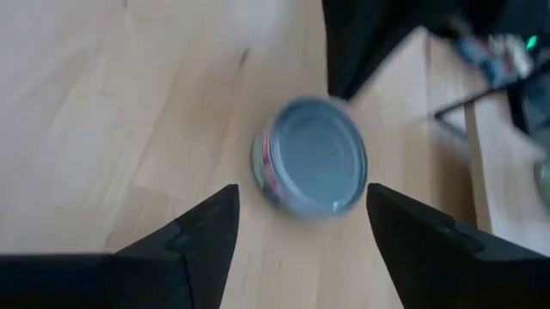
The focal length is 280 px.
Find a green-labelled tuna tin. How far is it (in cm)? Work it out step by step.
Location: (308, 148)
Edge pixels: (272, 122), (354, 204)
Span in the image = sqrt((354 - 272)^2 + (204 - 122)^2) = 116 px
Real span ≈ 8.0 cm
Depth = focal length * real span / span in the image = 280 * 8.0 / 116 = 19.3 cm
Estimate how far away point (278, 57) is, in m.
0.244
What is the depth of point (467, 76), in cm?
43.5
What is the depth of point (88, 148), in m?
0.152
